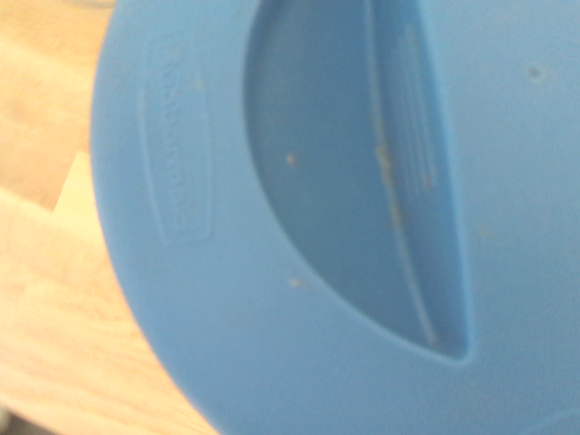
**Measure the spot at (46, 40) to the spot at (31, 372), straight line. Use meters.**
0.237 m

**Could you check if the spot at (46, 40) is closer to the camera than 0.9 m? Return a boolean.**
true

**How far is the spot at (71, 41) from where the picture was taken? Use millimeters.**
390 mm

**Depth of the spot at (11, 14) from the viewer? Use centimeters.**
39.1 cm

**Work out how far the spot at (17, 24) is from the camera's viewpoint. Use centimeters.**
39.1 cm

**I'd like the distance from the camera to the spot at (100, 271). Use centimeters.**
39.0 cm

